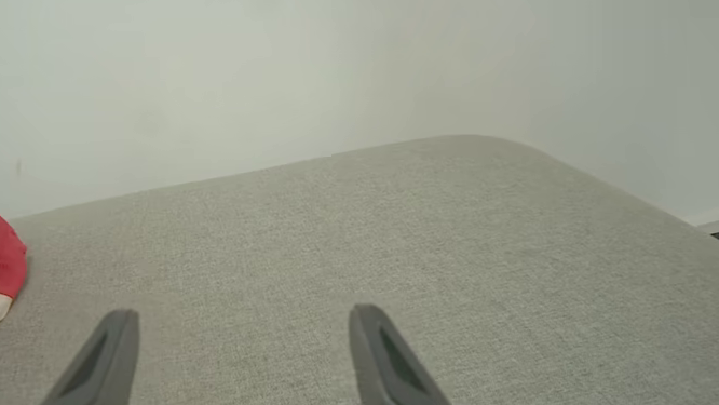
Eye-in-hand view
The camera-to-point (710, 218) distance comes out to 915 mm.
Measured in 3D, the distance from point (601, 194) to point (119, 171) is 490 mm.
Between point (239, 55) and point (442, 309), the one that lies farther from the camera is point (239, 55).
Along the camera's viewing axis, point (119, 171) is 605 mm out.
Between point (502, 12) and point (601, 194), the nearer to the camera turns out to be point (601, 194).
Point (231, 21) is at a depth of 599 mm.
